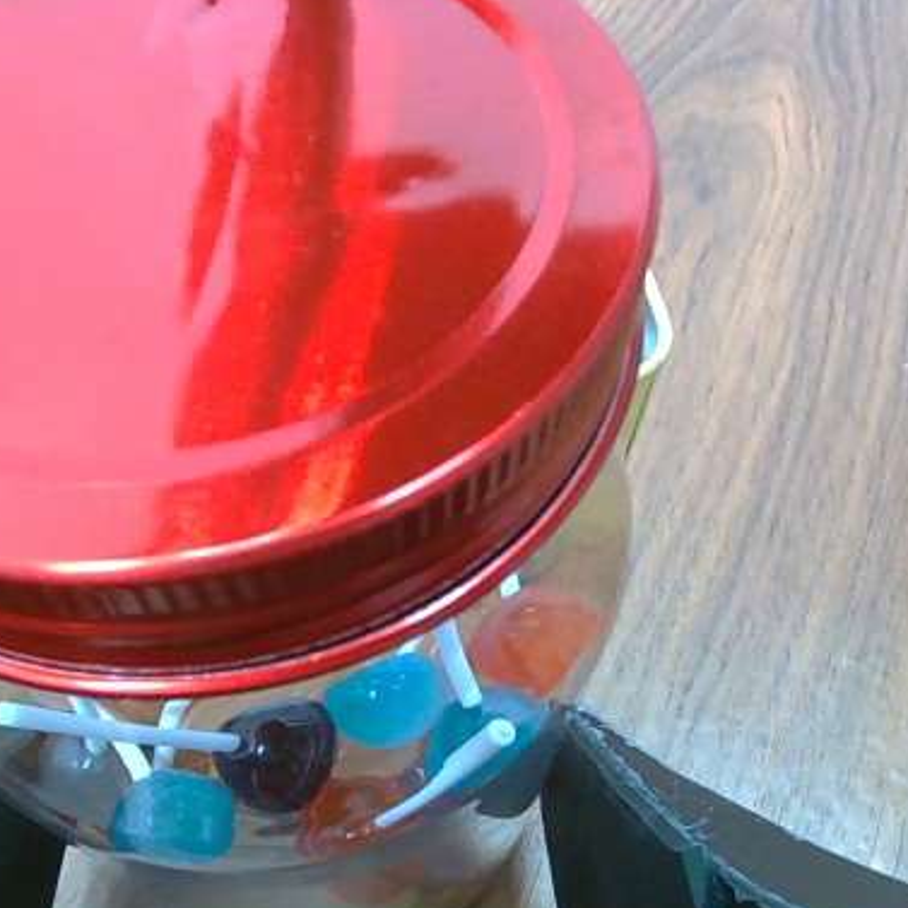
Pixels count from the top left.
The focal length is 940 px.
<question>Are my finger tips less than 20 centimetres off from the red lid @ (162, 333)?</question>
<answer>yes</answer>
